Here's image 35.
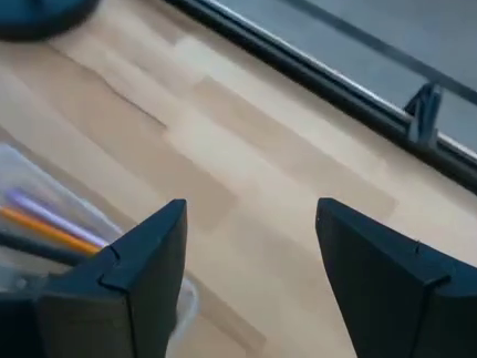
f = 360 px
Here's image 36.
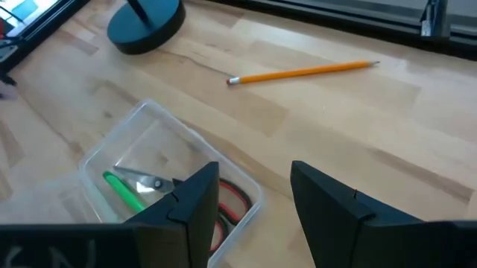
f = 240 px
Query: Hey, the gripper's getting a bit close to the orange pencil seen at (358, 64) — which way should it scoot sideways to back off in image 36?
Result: Left
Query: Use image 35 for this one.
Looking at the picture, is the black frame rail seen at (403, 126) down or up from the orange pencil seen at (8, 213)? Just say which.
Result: Up
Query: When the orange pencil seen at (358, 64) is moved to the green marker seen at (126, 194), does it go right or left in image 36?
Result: Left
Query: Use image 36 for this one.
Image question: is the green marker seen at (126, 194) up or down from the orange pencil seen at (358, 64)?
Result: Down
